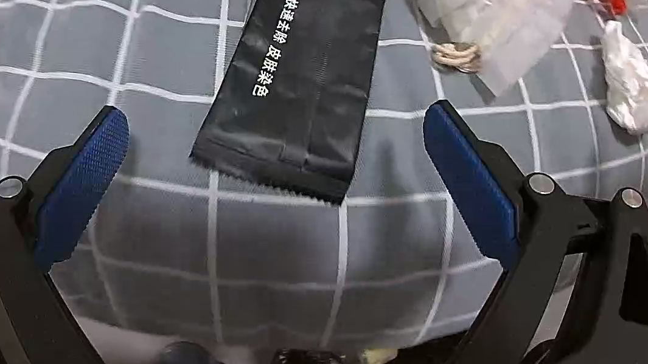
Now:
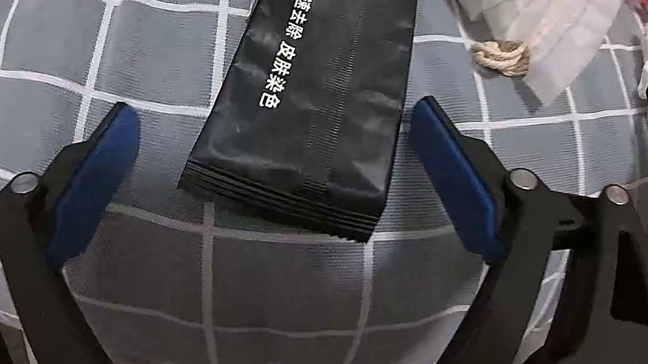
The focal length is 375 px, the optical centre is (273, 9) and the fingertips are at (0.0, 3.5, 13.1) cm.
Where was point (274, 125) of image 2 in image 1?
[264, 109]
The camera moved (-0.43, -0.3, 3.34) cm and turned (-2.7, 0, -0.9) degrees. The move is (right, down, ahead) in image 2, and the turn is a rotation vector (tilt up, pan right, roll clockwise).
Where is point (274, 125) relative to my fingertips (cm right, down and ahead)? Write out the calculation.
Match in image 1: (264, 109)
Lens distortion: small
Corrected for the turn = (264, 109) rotated by (2.7, 0, 0.9) degrees = (263, 90)
Parallax in y = 90 - 125 = -35 px
Pixels from centre = 90 - 9 = 81 px
Depth = (focal length * move down - pixels from centre * move ahead) / parallax = (375 * (-0.3) - 81 * 3.34) / (-35) = (-112.5 - 270.54) / (-35) = -383.04 / (-35) = 10.9 cm
Right of the camera = (x - centre x) * depth / focal length = (274 - 273) * 10.9 / 375 = 0.0 cm
Down from the camera = (y - centre y) * depth / focal length = (125 - 9) * 10.9 / 375 = 3.4 cm
Offset = (right, down, depth) - fingertips = (0.0, 3.4, 10.9) - (0.0, 3.5, 13.1) = (0.0, -0.1, -2.2) cm
Would closing now pinch that exact spot? yes
